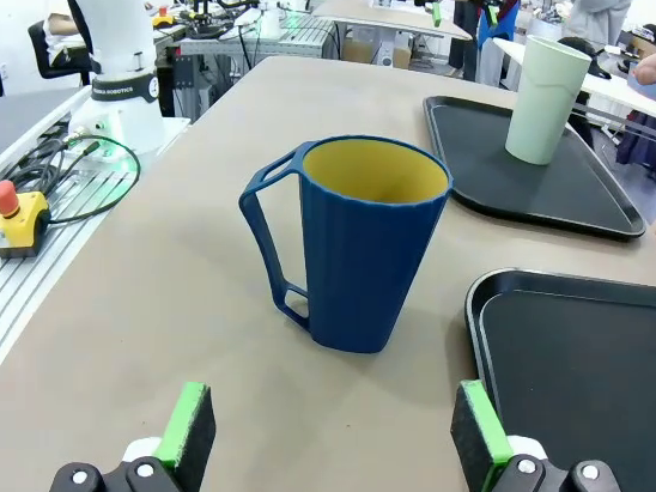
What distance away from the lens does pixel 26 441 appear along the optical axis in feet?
0.63

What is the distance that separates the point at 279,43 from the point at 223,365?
1621 mm

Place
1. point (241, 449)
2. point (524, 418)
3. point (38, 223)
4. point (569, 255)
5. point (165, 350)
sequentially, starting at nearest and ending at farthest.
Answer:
point (241, 449), point (524, 418), point (165, 350), point (569, 255), point (38, 223)

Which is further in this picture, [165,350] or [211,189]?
[211,189]

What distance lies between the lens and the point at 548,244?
0.38 meters

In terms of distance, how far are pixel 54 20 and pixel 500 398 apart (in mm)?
2820

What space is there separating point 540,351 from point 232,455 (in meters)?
0.21

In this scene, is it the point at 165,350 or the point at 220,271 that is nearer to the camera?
the point at 165,350

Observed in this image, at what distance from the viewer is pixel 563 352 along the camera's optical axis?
272mm

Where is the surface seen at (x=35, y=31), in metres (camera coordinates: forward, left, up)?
(1.950, 1.766, 1.310)

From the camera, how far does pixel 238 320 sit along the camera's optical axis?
0.28m

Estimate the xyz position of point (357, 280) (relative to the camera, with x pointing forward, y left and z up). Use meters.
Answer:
(0.222, -0.015, -0.018)

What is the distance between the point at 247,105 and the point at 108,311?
15.98 inches

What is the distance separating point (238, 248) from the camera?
343mm

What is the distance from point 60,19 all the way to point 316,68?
2.20 m

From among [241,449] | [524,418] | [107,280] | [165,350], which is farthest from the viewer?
[107,280]

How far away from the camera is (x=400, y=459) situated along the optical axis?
211 millimetres

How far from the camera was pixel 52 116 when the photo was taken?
76.7cm

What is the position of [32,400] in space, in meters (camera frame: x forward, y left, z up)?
(0.213, 0.185, -0.093)

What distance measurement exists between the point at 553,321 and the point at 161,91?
253.9 centimetres

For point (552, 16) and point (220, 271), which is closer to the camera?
point (220, 271)

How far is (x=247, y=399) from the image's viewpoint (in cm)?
23.4

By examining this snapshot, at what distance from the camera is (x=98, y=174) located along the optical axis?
694mm
